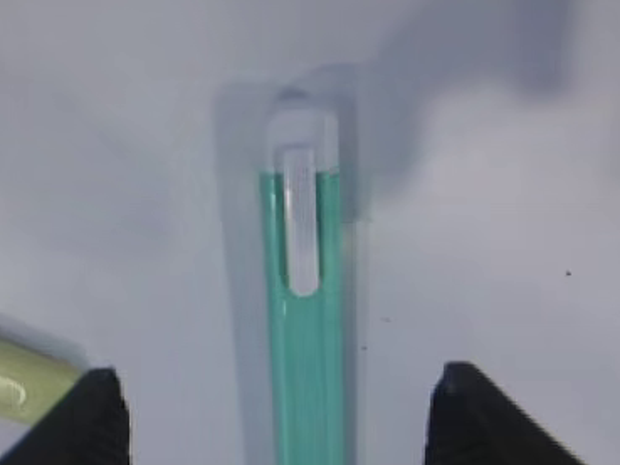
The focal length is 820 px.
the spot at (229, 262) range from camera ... 17.4 cm
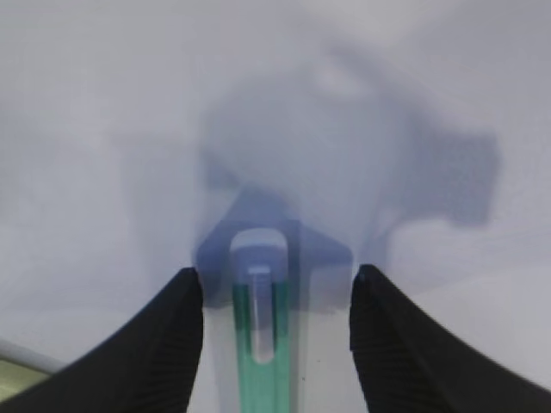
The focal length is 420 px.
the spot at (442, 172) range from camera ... 11.1 cm
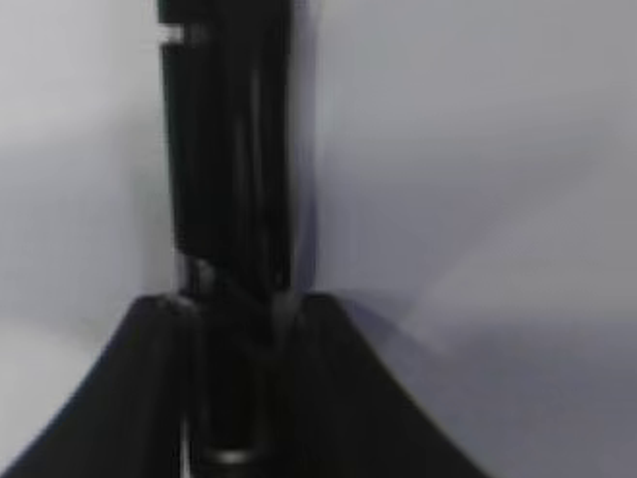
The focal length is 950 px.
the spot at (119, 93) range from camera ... 11.4 cm
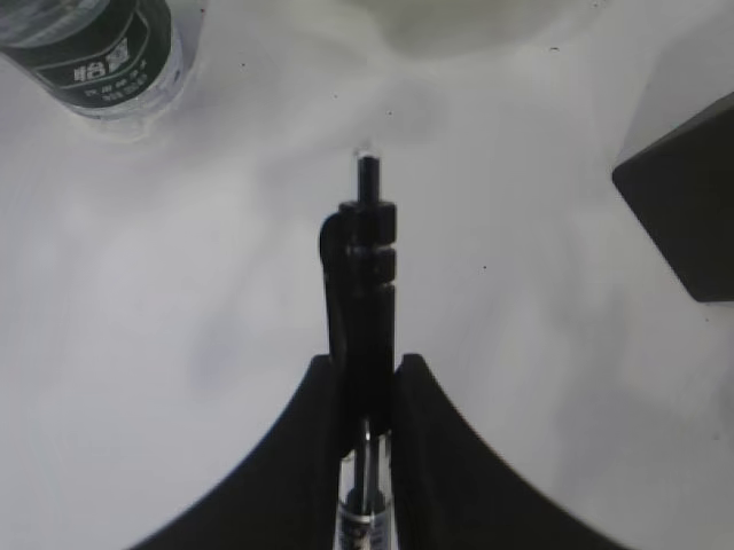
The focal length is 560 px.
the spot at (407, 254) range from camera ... 26.0 cm
